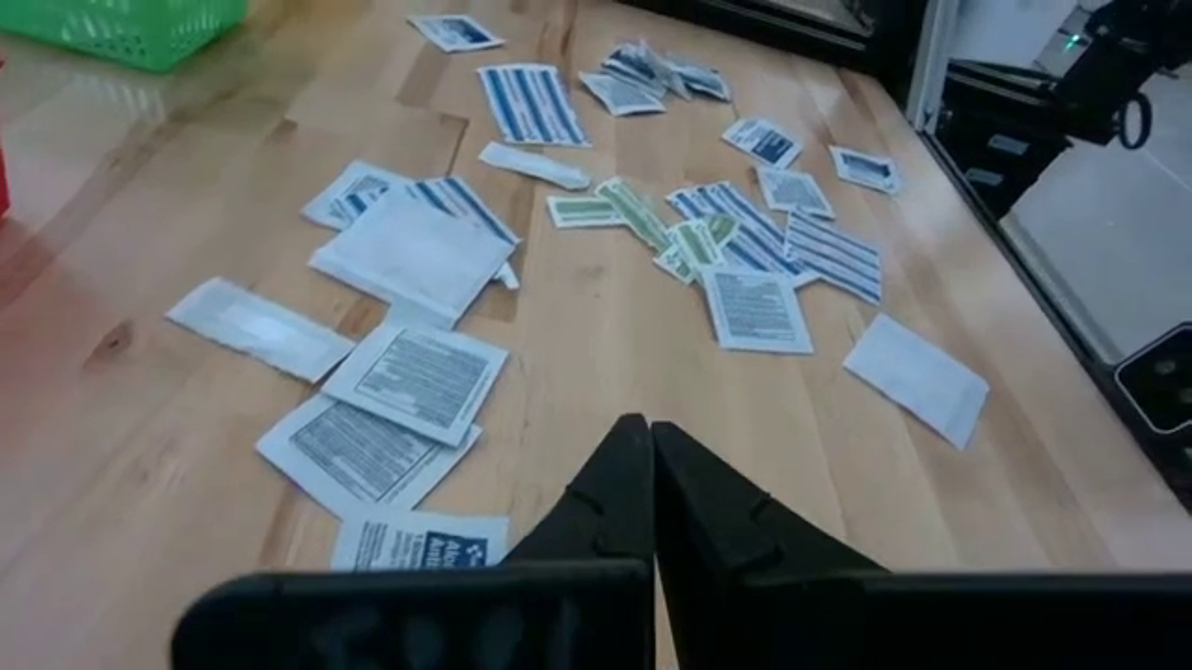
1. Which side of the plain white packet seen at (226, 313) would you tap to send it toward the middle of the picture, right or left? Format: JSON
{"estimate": "left"}
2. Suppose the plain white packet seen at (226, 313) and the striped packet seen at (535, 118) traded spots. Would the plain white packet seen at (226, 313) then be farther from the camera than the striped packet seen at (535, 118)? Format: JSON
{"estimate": "yes"}
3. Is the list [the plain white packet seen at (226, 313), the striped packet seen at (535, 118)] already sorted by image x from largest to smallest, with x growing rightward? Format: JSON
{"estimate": "no"}
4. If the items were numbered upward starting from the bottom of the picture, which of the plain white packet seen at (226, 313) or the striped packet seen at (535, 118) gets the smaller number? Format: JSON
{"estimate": "the plain white packet"}
